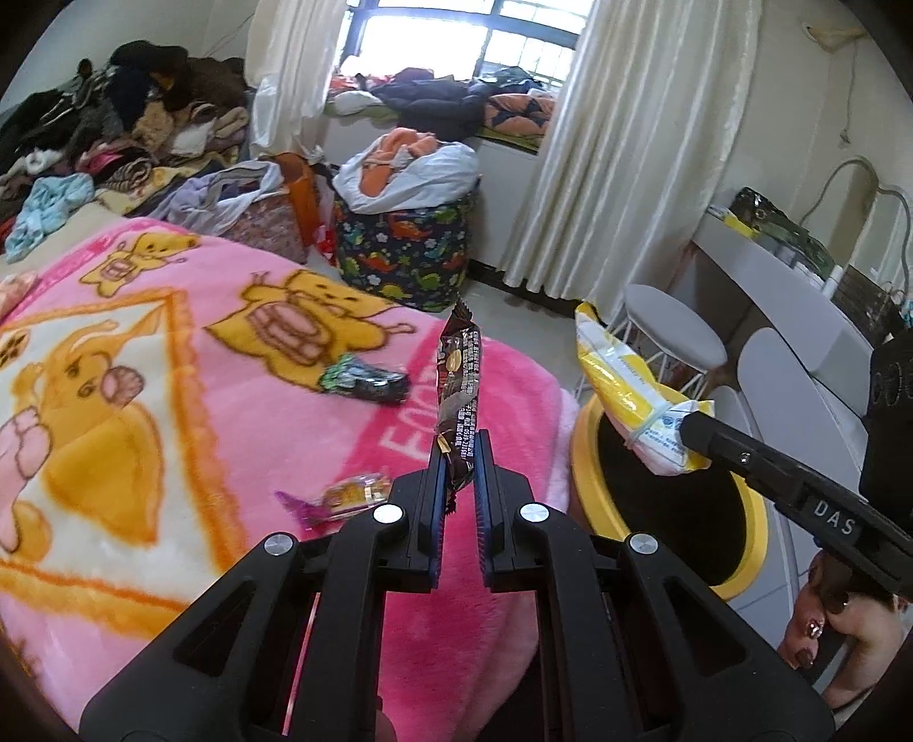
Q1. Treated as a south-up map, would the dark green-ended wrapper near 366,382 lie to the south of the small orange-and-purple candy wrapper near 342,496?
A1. yes

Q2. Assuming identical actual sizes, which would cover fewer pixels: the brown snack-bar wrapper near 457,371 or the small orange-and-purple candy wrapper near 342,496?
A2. the small orange-and-purple candy wrapper

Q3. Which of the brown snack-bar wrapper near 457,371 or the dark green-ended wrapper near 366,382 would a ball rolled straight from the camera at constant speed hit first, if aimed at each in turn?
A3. the brown snack-bar wrapper

